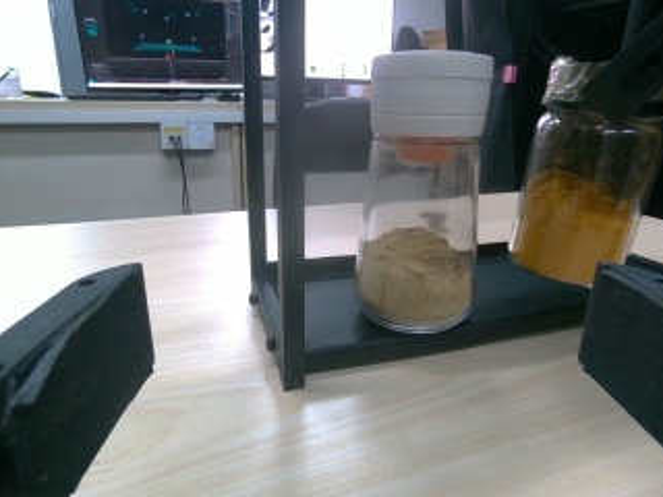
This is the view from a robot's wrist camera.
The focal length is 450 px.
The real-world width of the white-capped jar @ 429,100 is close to 0.059 meters.
